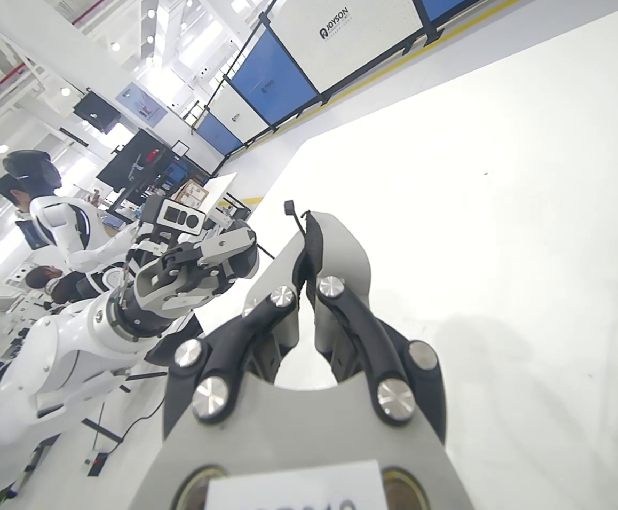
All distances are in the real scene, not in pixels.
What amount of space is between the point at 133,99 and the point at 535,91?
18.583ft

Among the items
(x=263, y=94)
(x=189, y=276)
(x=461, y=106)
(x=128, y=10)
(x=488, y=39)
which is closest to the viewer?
(x=189, y=276)

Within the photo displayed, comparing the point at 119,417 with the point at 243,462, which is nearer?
the point at 243,462

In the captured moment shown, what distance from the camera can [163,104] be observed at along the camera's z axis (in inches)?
169.11

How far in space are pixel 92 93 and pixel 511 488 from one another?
5.963 meters

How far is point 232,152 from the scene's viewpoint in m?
4.900

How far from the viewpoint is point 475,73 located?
342mm

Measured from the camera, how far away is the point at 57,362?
24.5 cm

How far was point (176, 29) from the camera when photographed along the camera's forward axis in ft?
14.507

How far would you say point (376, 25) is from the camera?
1878mm

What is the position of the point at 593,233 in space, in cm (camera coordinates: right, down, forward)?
(20.7, -1.6, 16.9)

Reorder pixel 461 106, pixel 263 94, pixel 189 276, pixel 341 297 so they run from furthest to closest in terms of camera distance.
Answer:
pixel 263 94 > pixel 461 106 > pixel 189 276 > pixel 341 297

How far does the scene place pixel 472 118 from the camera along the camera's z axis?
0.982 ft

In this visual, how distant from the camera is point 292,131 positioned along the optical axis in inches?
119.28

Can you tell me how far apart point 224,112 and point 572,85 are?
15.542 feet

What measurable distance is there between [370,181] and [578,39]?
277mm

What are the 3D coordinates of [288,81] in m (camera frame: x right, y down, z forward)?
(-0.237, -2.177, 2.798)

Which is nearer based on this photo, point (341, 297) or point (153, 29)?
point (341, 297)

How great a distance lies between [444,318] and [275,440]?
0.199 metres

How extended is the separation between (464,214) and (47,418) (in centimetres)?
48.9

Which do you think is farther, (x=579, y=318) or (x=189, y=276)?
(x=189, y=276)

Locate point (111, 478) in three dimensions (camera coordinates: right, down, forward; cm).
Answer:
(-145.4, 163.3, 191.2)

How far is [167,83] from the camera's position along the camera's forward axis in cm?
465.7
